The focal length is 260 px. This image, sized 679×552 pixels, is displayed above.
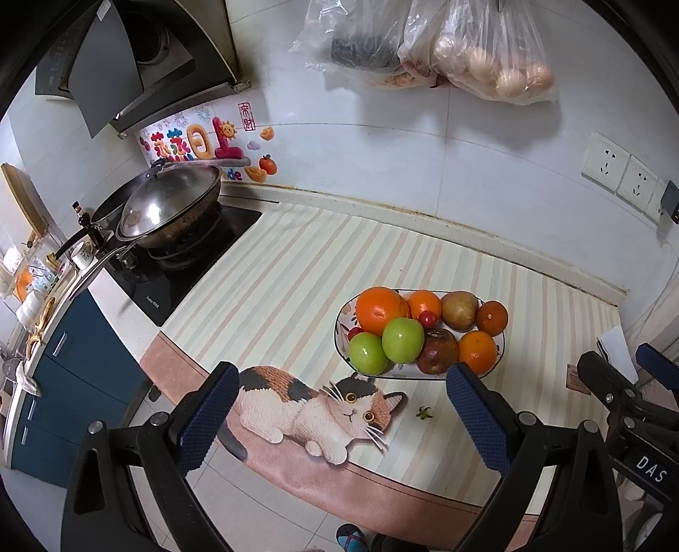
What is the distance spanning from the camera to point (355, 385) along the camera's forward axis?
370 mm

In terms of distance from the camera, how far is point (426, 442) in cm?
30.3

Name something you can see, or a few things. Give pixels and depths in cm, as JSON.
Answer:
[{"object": "small green stem", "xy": [425, 413], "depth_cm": 32.8}, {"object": "brown pear-like fruit", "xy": [459, 310], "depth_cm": 35.9}, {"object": "small red fruit", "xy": [427, 319], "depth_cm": 34.5}, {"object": "dark bruised apple", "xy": [437, 350], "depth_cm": 32.1}, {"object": "wok", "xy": [170, 212], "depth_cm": 45.4}, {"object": "oval white plate", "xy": [340, 336], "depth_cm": 40.0}]

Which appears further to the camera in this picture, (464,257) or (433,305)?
(464,257)

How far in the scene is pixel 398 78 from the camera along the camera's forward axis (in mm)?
297

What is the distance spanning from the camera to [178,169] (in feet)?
1.700

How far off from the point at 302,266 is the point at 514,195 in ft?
1.480

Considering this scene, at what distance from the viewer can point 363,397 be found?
35.7 cm

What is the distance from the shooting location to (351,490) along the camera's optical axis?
0.888 feet

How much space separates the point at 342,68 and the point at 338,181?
1.005 feet

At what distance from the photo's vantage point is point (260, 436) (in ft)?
1.077

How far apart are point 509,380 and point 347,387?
26.4cm

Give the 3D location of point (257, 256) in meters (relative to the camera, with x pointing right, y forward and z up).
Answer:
(-0.189, 0.566, 0.071)

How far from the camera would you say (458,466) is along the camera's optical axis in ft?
0.890

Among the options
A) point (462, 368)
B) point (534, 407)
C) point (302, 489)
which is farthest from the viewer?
point (534, 407)

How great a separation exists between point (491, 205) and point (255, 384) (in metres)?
0.541

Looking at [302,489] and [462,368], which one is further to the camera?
[302,489]

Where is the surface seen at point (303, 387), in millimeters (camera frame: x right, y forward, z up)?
(-57, 374, -152)
